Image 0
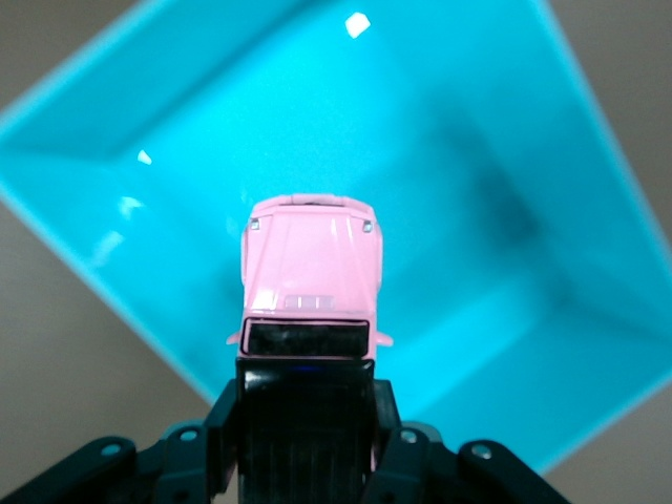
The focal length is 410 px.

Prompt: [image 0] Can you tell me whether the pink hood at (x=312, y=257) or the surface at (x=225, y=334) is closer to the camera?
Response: The pink hood at (x=312, y=257)

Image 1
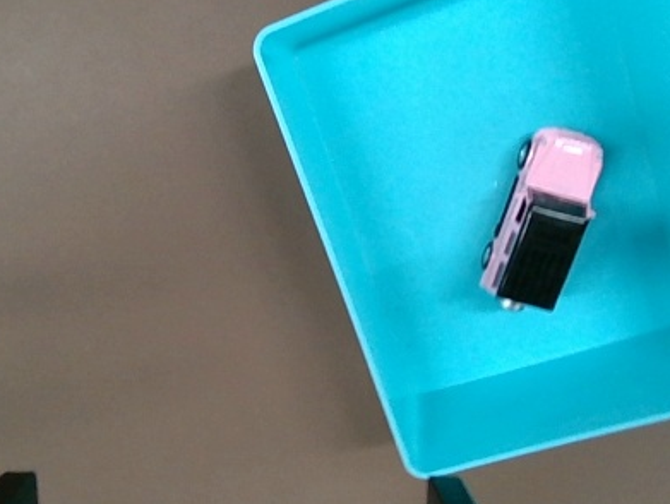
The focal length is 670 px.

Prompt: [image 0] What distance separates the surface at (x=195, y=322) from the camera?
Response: 9.6 inches

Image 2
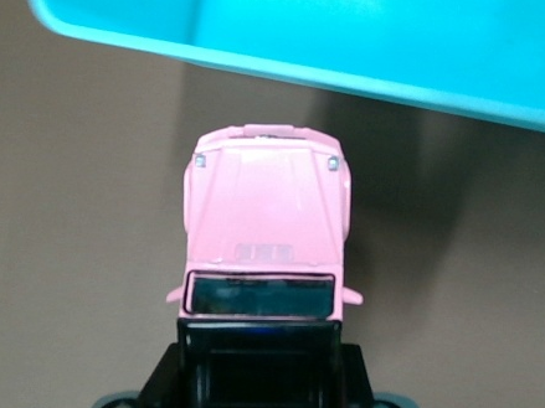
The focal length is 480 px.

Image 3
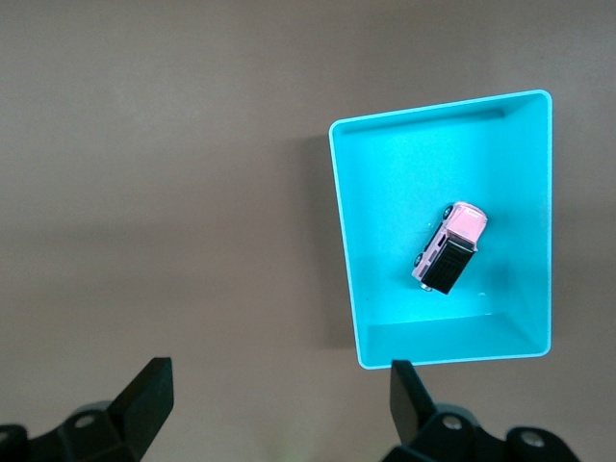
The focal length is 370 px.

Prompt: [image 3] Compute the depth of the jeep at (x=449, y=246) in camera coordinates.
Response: 19.2 inches

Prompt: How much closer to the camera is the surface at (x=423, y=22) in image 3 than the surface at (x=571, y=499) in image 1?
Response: 3.9 inches

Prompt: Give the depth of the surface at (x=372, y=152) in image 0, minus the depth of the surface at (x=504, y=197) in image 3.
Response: -9.0 inches

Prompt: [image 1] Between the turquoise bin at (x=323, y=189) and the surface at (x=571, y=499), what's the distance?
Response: 13.8 inches

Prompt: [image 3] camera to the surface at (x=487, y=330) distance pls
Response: 20.8 inches

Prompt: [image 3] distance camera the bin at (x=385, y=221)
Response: 21.5 inches

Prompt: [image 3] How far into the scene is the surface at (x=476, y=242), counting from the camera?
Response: 21.2 inches

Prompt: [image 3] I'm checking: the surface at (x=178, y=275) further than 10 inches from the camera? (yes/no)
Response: Yes

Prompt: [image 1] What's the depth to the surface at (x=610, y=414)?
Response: 18.2 inches

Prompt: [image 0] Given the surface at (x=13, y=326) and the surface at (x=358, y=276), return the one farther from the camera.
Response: The surface at (x=13, y=326)

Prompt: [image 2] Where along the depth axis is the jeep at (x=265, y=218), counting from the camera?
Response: 5.6 inches

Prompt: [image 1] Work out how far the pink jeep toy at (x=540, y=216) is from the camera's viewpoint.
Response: 18.1 inches

